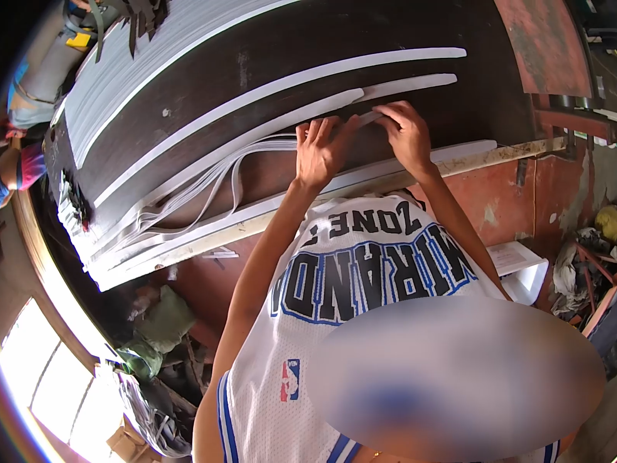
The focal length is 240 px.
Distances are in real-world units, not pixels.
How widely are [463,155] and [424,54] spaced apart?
0.750ft

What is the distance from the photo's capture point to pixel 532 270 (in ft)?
3.708

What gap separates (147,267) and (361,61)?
0.808 meters

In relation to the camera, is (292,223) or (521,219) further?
(521,219)

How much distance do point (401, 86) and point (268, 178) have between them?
0.318 m

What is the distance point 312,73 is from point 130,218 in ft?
1.913

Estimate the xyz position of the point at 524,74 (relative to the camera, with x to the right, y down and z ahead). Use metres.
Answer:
(0.461, -0.362, 0.266)

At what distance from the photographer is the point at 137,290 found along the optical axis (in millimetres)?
1623

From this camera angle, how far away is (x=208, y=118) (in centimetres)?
42.2

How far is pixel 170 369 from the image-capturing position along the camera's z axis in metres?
1.813

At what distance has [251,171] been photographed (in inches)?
18.37

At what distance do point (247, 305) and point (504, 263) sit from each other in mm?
1502

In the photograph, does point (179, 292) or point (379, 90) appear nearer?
point (379, 90)

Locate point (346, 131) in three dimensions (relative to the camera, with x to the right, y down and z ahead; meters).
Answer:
(0.060, -0.170, 0.375)

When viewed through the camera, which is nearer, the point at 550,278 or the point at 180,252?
the point at 180,252

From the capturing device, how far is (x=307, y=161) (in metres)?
0.392

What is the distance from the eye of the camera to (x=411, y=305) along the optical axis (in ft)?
0.677

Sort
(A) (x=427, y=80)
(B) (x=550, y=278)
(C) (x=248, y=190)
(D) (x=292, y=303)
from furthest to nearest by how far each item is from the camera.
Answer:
(B) (x=550, y=278) → (C) (x=248, y=190) → (A) (x=427, y=80) → (D) (x=292, y=303)

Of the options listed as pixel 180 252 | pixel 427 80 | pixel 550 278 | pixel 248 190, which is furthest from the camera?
pixel 550 278

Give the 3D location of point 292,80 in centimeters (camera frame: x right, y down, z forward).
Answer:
(-3.8, -27.9, 37.7)

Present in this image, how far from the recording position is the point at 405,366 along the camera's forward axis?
0.532ft

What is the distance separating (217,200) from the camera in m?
0.498

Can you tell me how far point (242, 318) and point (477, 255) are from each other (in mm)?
383
